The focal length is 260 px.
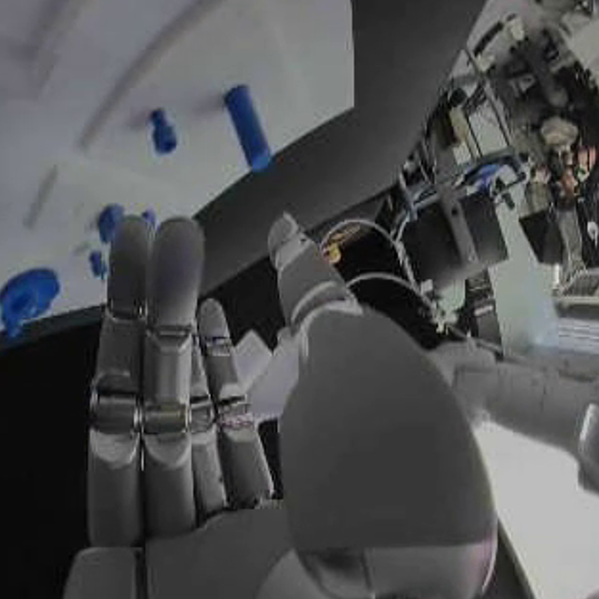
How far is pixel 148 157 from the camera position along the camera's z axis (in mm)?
146

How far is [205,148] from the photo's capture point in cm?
17.8

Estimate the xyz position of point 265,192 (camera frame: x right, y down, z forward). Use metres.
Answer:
(-0.043, -0.112, 0.326)

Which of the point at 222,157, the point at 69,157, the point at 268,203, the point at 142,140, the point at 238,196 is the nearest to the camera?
the point at 69,157

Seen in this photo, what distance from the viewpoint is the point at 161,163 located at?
0.161 meters

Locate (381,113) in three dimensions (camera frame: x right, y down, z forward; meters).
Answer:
(0.094, -0.170, 0.262)

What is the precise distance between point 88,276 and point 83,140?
175 mm

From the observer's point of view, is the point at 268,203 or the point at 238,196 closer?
the point at 238,196

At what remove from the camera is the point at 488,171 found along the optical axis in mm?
1040

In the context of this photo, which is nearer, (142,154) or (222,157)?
(142,154)

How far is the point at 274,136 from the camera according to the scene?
0.215 metres

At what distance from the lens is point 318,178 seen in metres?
0.373

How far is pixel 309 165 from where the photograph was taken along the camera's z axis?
0.315 metres

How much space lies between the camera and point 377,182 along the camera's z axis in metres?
0.526

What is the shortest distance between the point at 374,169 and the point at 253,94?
33.2cm

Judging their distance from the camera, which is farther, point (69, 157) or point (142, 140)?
point (142, 140)

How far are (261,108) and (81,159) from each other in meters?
0.122

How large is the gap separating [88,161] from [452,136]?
1.502 meters

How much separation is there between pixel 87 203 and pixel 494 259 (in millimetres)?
1433

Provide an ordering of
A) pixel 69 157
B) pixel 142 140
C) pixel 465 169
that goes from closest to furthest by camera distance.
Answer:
pixel 69 157 → pixel 142 140 → pixel 465 169

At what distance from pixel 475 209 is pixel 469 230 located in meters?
0.093

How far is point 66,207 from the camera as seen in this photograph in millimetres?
125

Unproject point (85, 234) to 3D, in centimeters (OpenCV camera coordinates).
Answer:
(-17.1, -5.0, 16.3)
